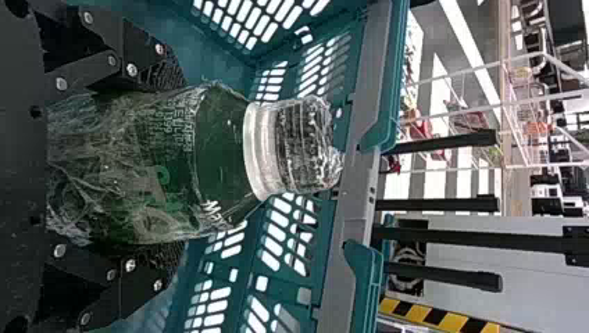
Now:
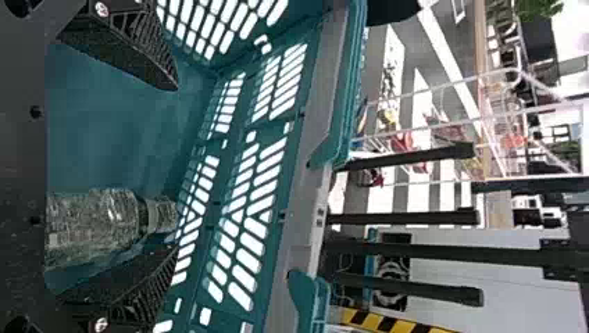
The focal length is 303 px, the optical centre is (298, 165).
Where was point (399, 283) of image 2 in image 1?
[416, 268]
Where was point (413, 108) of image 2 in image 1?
[431, 95]
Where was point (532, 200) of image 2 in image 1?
[553, 189]
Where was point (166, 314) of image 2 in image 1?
[222, 282]
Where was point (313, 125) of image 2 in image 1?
[361, 112]
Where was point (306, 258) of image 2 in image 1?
[361, 230]
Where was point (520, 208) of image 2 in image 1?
[539, 197]
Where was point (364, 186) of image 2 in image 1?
[381, 173]
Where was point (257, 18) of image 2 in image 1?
[302, 10]
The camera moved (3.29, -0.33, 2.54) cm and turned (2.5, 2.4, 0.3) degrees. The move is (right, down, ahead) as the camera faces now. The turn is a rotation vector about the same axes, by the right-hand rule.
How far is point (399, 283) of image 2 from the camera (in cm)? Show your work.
In image 1: (416, 268)
Lens distortion: small
Corrected for the turn = (416, 268) rotated by (-2.5, -2.4, -0.3) degrees = (404, 281)
Shift in x = 404 − 399 = 5 px, too small to triangulate
Depth by eye ≈ 133.4 cm
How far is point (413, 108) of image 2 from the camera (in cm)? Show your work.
In image 1: (431, 95)
Lens distortion: small
Corrected for the turn = (431, 95) rotated by (-2.5, -2.4, -0.3) degrees = (415, 109)
Shift in x = 415 − 413 = 2 px, too small to triangulate
Depth by eye ≈ 328.8 cm
